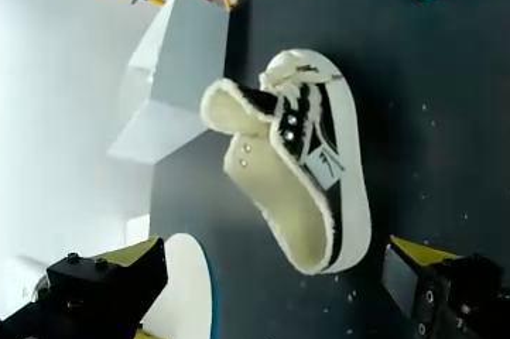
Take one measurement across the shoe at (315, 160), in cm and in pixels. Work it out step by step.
True size ≈ 12.6 cm
Edge pixels: (242, 191), (359, 142)
Size in the image = √((359 - 242)² + (191 - 142)²) = 127 px
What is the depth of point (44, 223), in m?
1.106
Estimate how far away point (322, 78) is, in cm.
30.1
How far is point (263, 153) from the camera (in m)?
0.290
